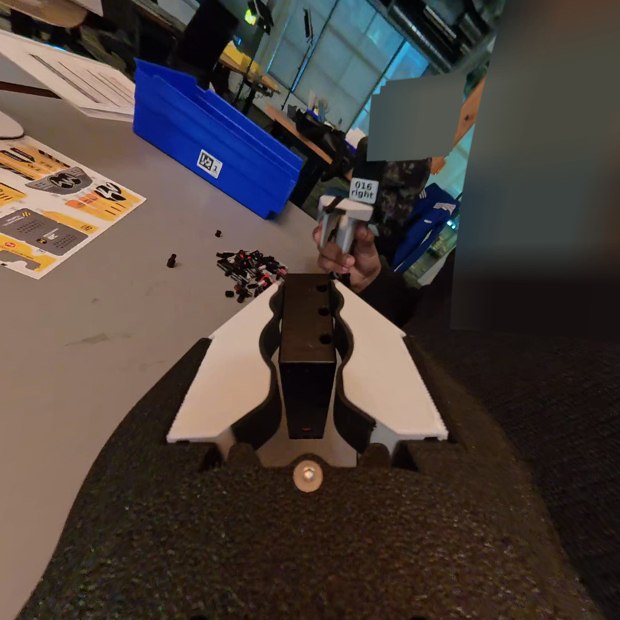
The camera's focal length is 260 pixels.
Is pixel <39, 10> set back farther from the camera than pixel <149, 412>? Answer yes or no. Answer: Yes.
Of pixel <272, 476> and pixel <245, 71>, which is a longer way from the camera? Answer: Pixel <245, 71>.
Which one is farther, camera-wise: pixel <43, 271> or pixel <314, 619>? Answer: Pixel <43, 271>.
